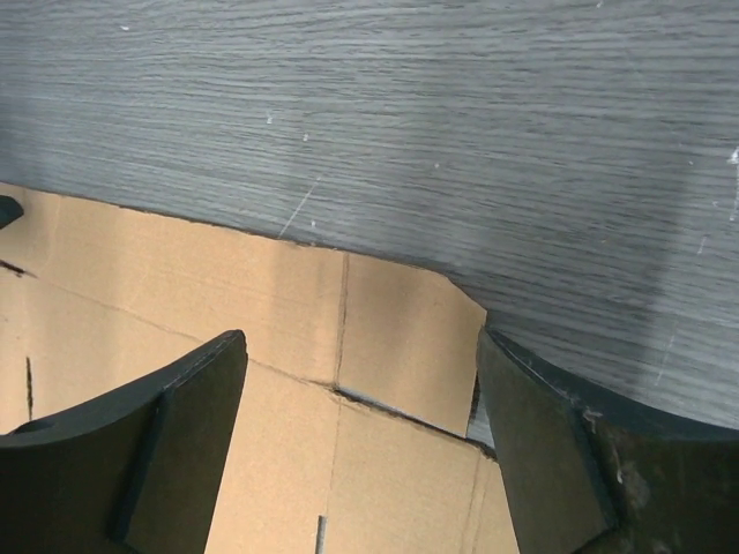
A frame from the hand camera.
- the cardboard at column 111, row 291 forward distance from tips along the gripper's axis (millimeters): 82
